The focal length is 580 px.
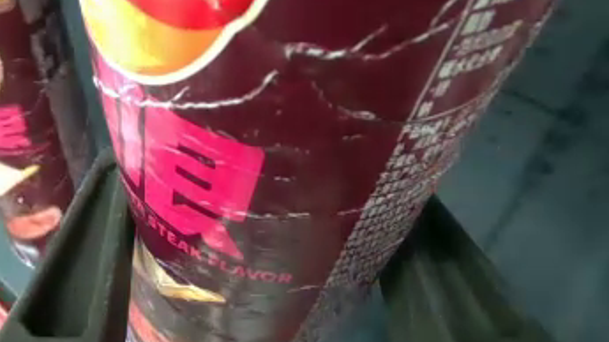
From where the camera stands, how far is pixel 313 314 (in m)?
0.104

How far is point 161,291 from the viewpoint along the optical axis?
104mm

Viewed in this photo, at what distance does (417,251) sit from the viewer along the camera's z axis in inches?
4.14

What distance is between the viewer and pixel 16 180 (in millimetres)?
236

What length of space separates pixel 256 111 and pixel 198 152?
1.2 centimetres

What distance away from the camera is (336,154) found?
6.9 centimetres

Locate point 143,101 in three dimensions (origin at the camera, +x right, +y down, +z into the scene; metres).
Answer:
(-0.020, -0.009, 0.069)

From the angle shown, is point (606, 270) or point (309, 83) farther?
point (606, 270)

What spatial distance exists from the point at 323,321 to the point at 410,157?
0.048m

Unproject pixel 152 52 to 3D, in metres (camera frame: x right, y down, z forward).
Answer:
(-0.017, -0.013, 0.062)

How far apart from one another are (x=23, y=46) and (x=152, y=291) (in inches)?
4.92

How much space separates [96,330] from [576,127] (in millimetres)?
386

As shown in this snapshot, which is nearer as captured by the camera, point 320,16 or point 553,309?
point 320,16

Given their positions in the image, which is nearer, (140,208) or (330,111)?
(330,111)

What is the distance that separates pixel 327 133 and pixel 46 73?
0.560ft

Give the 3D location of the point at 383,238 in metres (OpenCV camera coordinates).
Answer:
(0.012, 0.011, 0.091)

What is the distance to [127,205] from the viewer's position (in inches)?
4.03

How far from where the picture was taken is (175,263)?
0.307 feet

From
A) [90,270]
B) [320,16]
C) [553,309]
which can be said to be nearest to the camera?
[320,16]

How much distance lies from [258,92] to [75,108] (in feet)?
0.620

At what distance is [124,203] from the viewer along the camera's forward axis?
0.102m

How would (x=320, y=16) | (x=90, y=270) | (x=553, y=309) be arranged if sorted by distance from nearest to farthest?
(x=320, y=16), (x=90, y=270), (x=553, y=309)

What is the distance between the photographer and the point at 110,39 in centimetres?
6.6
